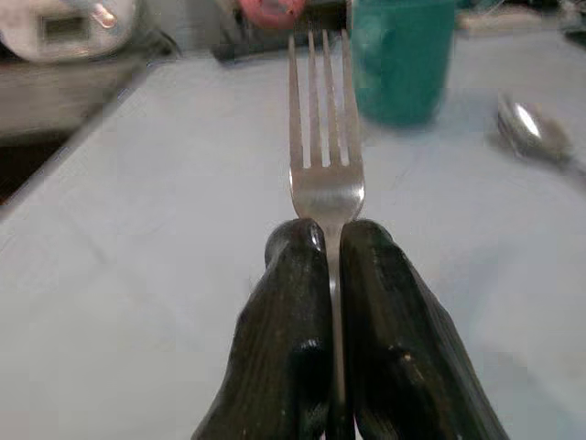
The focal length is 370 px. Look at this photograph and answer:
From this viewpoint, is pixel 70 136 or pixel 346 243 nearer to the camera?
pixel 346 243

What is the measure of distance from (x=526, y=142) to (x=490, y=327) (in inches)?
5.49

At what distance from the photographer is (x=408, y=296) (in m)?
0.064

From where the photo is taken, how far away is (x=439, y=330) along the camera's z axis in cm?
6.1

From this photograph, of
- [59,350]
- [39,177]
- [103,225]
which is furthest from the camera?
[39,177]

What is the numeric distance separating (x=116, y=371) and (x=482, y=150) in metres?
0.255

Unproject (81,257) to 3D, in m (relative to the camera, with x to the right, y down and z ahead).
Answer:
(-0.115, 0.024, 0.203)

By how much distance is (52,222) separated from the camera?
24.0cm

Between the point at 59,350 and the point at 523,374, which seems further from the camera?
the point at 59,350

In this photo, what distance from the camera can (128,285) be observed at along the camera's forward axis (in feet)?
0.588

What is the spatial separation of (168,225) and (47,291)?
0.069m

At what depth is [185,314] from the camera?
160 millimetres

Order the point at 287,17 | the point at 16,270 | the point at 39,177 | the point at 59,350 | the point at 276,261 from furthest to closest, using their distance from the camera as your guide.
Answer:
the point at 287,17
the point at 39,177
the point at 16,270
the point at 59,350
the point at 276,261

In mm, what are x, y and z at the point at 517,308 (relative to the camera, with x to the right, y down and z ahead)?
(90, 38, 145)

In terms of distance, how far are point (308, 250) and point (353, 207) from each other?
4.0 centimetres

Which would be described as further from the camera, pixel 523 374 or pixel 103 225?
pixel 103 225

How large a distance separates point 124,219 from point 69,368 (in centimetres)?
10.8

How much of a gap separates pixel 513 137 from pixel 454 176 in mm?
47

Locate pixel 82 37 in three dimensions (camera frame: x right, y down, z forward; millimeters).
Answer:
(-405, -342, 718)

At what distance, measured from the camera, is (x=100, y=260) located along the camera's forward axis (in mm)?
198

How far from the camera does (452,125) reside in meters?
0.299

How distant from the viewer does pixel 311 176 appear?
11.8 cm

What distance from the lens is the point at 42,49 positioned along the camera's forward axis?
72.1 centimetres
